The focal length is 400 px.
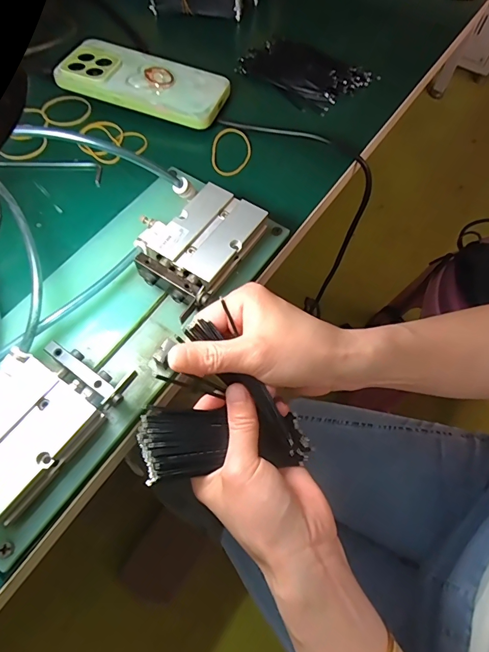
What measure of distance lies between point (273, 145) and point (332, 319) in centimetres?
77.8

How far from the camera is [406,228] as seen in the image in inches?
54.27

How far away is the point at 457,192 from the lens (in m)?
1.400

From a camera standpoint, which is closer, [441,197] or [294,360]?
[294,360]

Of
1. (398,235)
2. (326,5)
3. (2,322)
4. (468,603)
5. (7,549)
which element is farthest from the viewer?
(398,235)

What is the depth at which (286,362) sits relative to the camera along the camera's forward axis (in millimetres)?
229

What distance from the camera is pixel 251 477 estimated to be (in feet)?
0.729

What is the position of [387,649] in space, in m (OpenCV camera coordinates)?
(0.081, 0.182, 0.223)

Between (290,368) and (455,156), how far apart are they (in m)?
1.558

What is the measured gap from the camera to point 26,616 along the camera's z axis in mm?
763

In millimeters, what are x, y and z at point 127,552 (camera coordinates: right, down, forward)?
(-248, 481, 843)

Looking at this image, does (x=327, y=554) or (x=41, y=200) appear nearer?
(x=327, y=554)

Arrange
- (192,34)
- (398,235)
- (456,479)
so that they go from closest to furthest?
(456,479), (192,34), (398,235)

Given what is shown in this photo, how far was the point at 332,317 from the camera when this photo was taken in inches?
43.10

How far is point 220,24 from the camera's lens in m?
0.463

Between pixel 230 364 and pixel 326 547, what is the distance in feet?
0.387

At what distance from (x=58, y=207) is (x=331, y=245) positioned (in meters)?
0.443

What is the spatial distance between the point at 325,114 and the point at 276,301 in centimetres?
24.2

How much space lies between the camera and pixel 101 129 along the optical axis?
0.371 m

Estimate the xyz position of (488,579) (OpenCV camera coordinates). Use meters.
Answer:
(0.203, 0.211, 0.330)

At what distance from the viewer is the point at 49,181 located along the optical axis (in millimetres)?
343

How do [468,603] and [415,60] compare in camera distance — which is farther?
[415,60]

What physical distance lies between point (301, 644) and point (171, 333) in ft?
0.634
